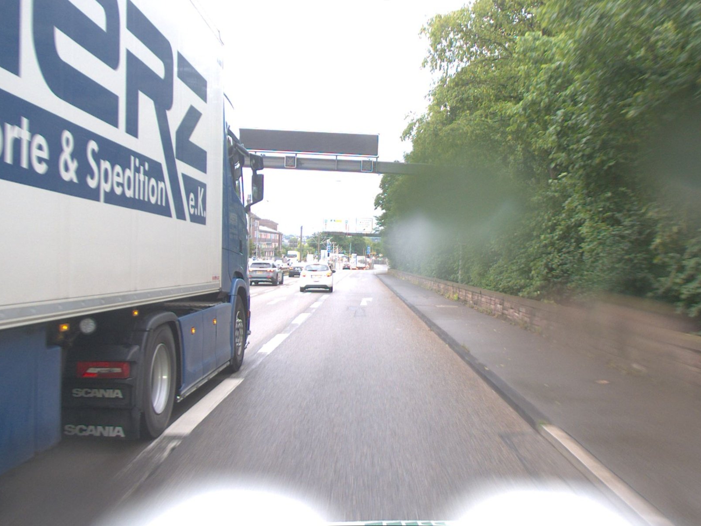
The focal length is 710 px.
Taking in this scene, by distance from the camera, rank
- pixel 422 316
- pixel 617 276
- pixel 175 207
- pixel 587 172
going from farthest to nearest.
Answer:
pixel 422 316, pixel 587 172, pixel 617 276, pixel 175 207

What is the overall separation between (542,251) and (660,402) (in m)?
9.84

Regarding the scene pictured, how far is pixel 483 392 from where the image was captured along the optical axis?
8512 mm

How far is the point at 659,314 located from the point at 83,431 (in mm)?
9835

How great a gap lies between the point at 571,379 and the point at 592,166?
15.5ft

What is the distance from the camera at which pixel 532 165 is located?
22.4 m

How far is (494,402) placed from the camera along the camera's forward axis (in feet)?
26.1

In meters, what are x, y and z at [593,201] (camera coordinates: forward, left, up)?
(12.85, -4.47, 1.08)

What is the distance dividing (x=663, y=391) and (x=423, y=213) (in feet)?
109

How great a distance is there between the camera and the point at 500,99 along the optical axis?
18.9 meters

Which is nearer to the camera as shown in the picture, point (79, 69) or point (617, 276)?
point (79, 69)

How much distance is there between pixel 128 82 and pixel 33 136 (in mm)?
1536

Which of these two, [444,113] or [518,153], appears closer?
[444,113]

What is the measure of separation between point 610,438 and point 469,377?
388 cm

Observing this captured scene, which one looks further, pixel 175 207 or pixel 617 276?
pixel 617 276

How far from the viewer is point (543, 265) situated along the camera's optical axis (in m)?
16.4

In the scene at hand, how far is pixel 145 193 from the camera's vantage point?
18.4 feet

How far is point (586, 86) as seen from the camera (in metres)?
10.2

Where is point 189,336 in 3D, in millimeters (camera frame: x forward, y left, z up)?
(7115, 1594, -695)

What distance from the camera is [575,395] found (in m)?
7.87

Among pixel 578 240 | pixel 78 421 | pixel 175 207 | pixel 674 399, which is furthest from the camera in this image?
pixel 578 240

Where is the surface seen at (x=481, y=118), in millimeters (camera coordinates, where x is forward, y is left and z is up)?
(18149, -3386, 3569)

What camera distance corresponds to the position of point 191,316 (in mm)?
7300
